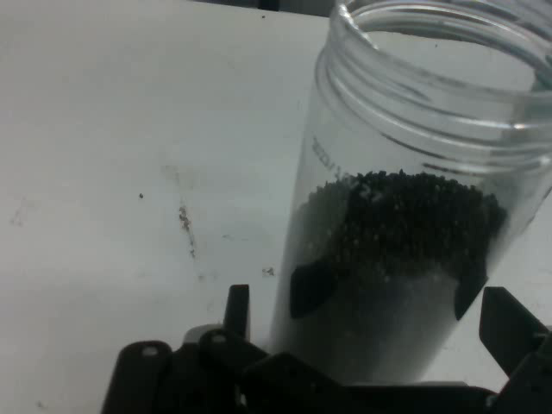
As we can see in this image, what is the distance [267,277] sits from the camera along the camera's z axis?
0.285 meters

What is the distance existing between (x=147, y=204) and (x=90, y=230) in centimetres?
3.6

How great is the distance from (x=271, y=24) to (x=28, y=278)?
322mm

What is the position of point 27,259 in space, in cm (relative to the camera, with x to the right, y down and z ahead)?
(-13.1, 2.8, 27.7)

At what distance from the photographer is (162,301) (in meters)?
0.268

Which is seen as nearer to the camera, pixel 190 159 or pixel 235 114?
pixel 190 159

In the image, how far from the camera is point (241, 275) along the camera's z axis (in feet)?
0.931

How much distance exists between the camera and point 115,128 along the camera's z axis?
1.176 feet

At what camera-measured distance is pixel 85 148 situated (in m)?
0.341

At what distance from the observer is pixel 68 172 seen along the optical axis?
0.324m

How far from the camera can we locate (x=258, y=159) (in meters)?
0.352

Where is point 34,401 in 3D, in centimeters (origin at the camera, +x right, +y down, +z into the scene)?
(-10.4, 8.4, 22.6)

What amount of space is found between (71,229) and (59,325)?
0.201ft

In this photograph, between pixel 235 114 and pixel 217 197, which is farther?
pixel 235 114

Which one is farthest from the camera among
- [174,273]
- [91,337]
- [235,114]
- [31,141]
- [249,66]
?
[249,66]

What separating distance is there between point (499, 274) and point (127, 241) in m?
0.214

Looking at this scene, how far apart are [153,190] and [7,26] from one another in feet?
0.757

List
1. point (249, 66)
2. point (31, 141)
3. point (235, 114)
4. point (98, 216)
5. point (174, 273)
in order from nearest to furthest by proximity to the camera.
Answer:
point (174, 273)
point (98, 216)
point (31, 141)
point (235, 114)
point (249, 66)

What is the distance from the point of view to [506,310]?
0.516 ft

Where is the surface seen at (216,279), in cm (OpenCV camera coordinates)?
(-3.2, 3.9, 28.0)

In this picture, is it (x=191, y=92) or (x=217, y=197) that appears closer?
(x=217, y=197)

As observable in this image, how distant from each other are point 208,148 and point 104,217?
0.087 meters

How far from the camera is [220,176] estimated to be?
1.104ft
